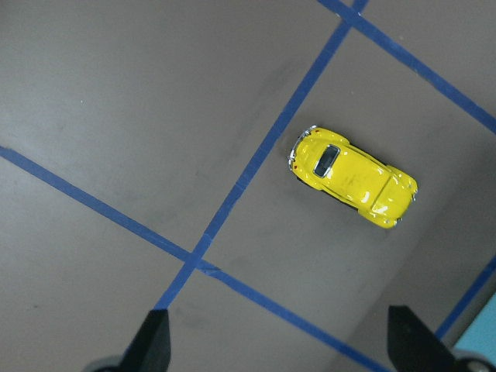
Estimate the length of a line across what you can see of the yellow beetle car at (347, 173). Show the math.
Real span ≈ 10.6 cm
Edge pixels: (295, 143), (407, 208)
Apparent span = √((407 - 295)² + (208 - 143)²) = 129 px
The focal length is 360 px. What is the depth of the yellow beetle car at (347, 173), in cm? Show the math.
Distance from the camera = focal length · real span / apparent span = 360 · 10.6 / 129 = 29.6 cm
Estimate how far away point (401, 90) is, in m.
0.300
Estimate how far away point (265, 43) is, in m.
0.287
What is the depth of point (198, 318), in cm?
32.9
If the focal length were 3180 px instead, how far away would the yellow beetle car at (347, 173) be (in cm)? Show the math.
Distance from the camera = focal length · real span / apparent span = 3180 · 10.6 / 129 = 261.3 cm
